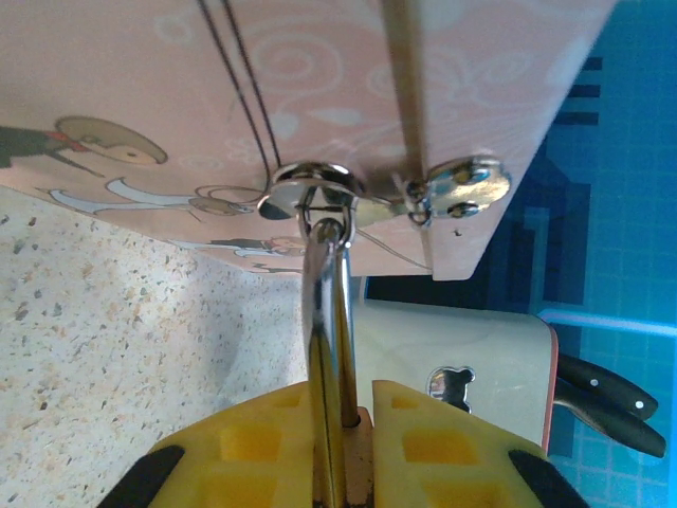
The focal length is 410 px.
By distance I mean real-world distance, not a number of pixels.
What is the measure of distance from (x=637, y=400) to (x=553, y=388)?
156 mm

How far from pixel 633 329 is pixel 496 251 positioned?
7.98 inches

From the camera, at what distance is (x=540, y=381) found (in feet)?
1.145

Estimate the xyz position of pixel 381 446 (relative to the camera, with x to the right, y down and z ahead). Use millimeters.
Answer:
(7, 30, 65)

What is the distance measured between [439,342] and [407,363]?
3.5 centimetres

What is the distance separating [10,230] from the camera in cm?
9.6

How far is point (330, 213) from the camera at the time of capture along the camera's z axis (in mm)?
65

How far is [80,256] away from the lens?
0.116 metres

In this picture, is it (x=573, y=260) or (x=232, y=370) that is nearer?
(x=232, y=370)

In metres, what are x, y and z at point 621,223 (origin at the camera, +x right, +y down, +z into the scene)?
(0.394, -0.041, 0.568)

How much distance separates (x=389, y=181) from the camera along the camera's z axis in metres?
0.065

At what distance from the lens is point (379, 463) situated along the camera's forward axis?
61 millimetres

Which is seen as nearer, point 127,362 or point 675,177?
point 127,362

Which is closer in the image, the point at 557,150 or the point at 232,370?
the point at 232,370

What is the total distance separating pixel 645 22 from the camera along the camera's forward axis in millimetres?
596

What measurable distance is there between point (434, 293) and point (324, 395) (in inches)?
22.55

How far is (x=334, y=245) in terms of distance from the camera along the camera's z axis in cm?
6.2
